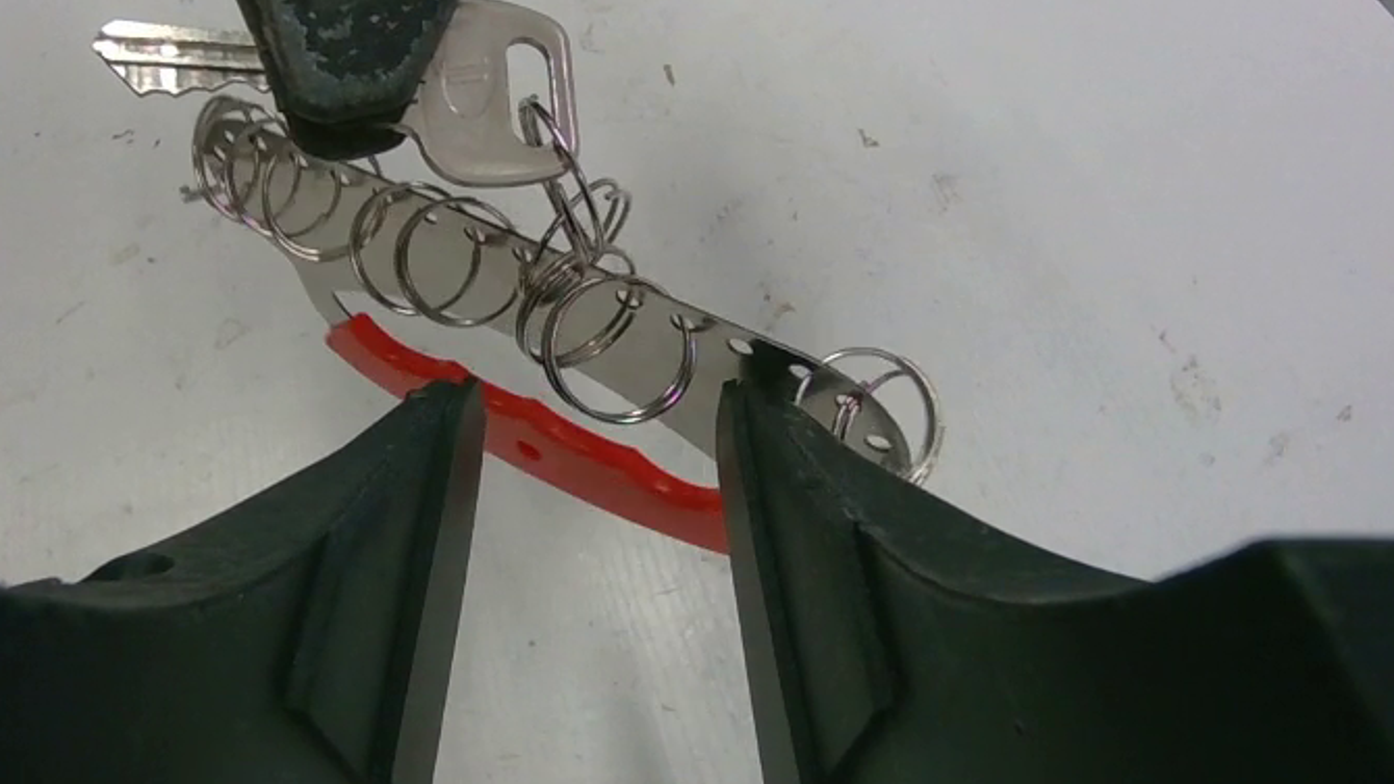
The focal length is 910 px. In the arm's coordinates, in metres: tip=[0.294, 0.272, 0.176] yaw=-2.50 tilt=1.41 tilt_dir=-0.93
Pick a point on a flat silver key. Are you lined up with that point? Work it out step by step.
Flat silver key: at (481, 109)
Where the gripper would land if lowered straight down: (591, 614)
Offset right in the picture ≈ -0.015 m
Offset up in the picture ≈ 0.012 m
Picture right, in the arm's axes = (cos(yaw), sin(yaw)) = (cos(-2.50), sin(-2.50)) = (-0.801, -0.598)
Picture up, in the arm's axes = (-sin(yaw), cos(yaw)) = (0.598, -0.801)
Move = offset right · picture right + offset up · picture up = -0.015 · (-0.801, -0.598) + 0.012 · (0.598, -0.801) = (0.019, -0.001) m
Target = tip + move = (0.294, 0.272) + (0.019, -0.001) = (0.313, 0.271) m
Length of the move = √(0.019² + (-0.001)²) = 0.019 m
Lined up (within 0.02 m)? 0.019 < 0.02, so yes
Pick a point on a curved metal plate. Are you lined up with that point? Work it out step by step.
Curved metal plate: at (658, 354)
Where the gripper would land if lowered straight down: (591, 614)
Offset right in the picture ≈ 0.009 m
Offset up in the picture ≈ 0.004 m
Picture right, in the arm's axes = (cos(yaw), sin(yaw)) = (cos(-2.50), sin(-2.50)) = (-0.801, -0.598)
Picture up, in the arm's axes = (-sin(yaw), cos(yaw)) = (0.598, -0.801)
Move = offset right · picture right + offset up · picture up = 0.009 · (-0.801, -0.598) + 0.004 · (0.598, -0.801) = (-0.005, -0.009) m
Target = tip + move = (0.294, 0.272) + (-0.005, -0.009) = (0.289, 0.263) m
Length of the move = √((-0.005)² + (-0.009)²) = 0.010 m
Lined up (within 0.02 m)? 0.010 < 0.02, so yes
